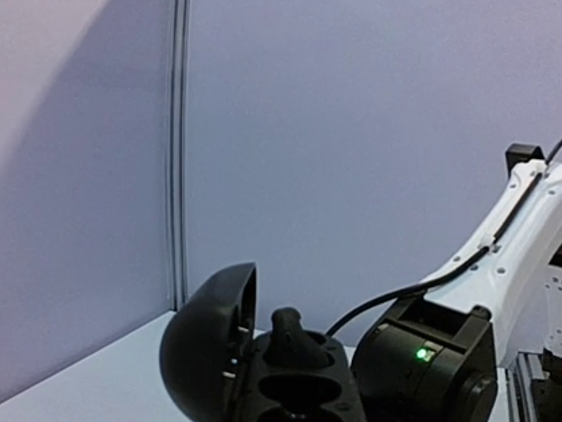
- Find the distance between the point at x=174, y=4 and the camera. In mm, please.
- 915 millimeters
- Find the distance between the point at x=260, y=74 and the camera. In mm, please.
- 887 millimeters
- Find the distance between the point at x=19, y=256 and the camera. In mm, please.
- 621 millimeters
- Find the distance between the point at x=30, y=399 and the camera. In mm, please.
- 590 millimeters
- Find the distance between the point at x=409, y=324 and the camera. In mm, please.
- 262 millimeters
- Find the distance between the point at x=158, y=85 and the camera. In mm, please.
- 909 millimeters
